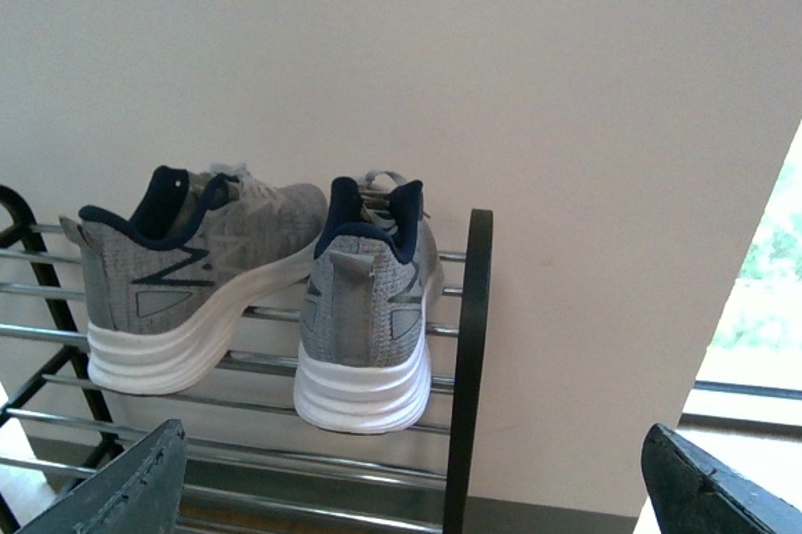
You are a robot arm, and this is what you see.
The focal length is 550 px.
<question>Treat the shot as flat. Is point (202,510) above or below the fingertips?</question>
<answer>below</answer>
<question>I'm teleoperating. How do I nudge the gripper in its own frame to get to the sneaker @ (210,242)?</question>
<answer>10.8 centimetres to the left, 6.4 centimetres down and 24.5 centimetres forward</answer>
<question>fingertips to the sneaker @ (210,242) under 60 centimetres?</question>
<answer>yes</answer>
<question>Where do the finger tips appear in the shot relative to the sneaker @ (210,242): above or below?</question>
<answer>below</answer>
